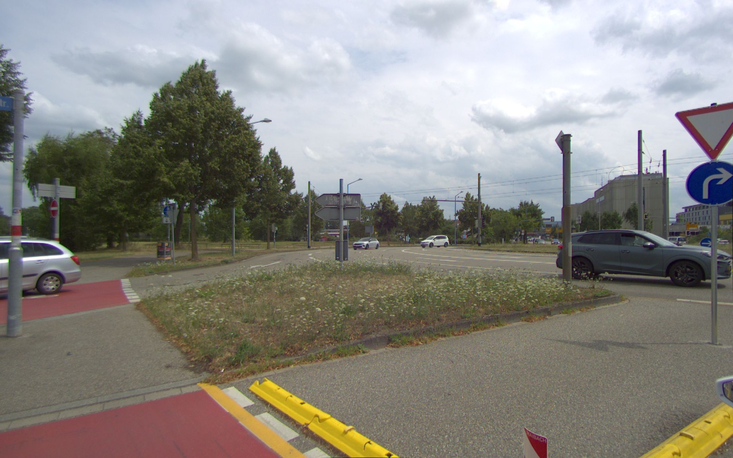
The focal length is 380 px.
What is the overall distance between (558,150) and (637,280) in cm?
512

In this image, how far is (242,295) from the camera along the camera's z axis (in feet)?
27.1

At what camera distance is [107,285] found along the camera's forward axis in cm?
1144

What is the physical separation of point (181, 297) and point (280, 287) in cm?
207

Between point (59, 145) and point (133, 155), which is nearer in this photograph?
point (133, 155)

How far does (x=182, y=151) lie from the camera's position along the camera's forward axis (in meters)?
21.3

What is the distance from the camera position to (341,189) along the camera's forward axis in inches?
565

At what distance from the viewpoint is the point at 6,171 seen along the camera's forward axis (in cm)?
556

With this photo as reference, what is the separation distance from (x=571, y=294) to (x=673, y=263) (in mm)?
5326

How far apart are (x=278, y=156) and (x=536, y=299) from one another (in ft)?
132

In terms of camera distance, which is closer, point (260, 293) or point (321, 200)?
point (260, 293)

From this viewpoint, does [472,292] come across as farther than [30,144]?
No

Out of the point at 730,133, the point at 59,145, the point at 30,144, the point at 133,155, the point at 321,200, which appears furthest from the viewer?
the point at 30,144

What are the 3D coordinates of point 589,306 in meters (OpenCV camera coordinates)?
(4.36, 1.42, 7.44)

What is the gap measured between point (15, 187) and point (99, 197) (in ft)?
95.7

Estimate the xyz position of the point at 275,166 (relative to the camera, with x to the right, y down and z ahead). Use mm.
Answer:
(-10684, -7182, 42788)

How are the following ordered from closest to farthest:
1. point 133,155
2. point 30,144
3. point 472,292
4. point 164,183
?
point 472,292
point 164,183
point 133,155
point 30,144

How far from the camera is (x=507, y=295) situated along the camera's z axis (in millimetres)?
7320

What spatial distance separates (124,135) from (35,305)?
14.8 meters

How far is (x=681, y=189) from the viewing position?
17.9 ft

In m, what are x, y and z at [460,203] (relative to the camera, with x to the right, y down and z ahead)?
(19.30, -5.69, 79.00)

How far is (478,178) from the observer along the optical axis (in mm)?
46261

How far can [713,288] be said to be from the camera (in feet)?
32.1
